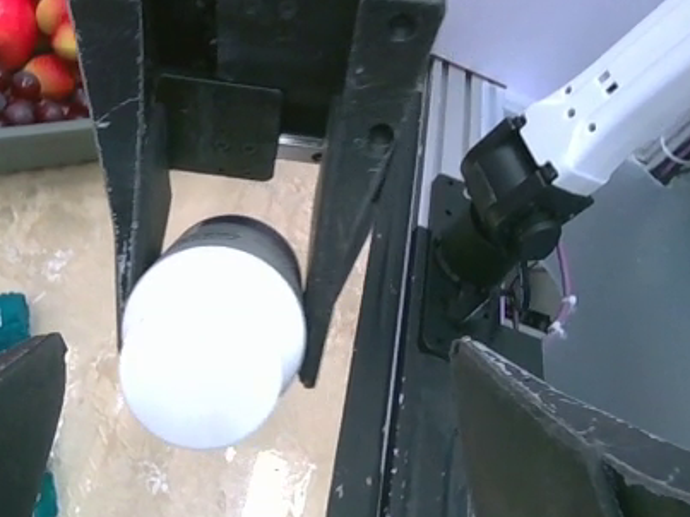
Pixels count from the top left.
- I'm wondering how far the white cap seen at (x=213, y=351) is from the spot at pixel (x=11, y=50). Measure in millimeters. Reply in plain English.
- The estimated distance from the white cap seen at (x=213, y=351) to the spot at pixel (x=11, y=50) is 438 mm.
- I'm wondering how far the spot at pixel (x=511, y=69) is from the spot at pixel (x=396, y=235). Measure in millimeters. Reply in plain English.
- The estimated distance from the spot at pixel (x=511, y=69) to the spot at pixel (x=396, y=235) is 303 mm.
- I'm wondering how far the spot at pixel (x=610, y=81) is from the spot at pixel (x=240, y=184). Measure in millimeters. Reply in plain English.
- The estimated distance from the spot at pixel (x=610, y=81) to the spot at pixel (x=240, y=184) is 292 mm.
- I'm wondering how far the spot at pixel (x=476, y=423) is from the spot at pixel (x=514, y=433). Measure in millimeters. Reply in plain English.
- The estimated distance from the spot at pixel (x=476, y=423) to the spot at pixel (x=514, y=433) is 21 mm.
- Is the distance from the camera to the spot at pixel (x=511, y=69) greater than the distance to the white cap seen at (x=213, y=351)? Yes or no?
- Yes.
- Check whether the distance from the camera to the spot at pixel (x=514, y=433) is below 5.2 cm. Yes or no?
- No.
